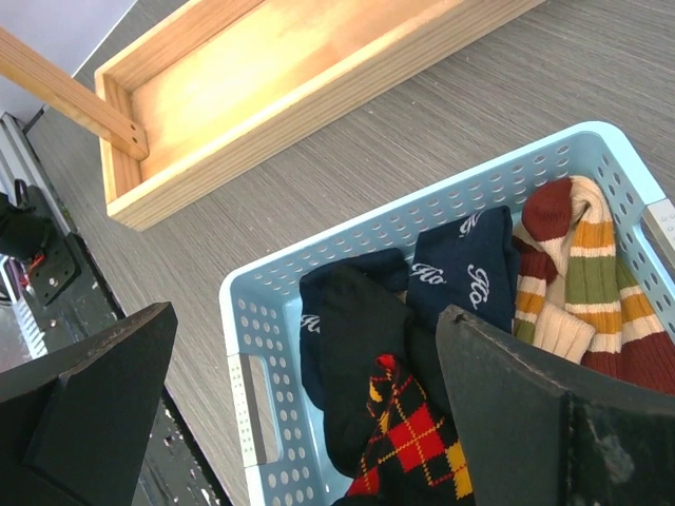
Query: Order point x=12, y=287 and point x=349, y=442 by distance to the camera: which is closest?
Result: Point x=349, y=442.
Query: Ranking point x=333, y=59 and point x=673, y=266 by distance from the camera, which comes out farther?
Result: Point x=333, y=59.
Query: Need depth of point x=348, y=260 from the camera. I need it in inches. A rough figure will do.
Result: 15 inches.
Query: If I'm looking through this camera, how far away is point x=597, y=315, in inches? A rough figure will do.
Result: 12 inches.
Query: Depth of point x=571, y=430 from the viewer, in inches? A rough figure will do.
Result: 3 inches.
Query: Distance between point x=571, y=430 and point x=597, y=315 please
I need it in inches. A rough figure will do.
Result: 11 inches.
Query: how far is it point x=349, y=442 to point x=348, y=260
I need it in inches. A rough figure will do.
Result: 5 inches.
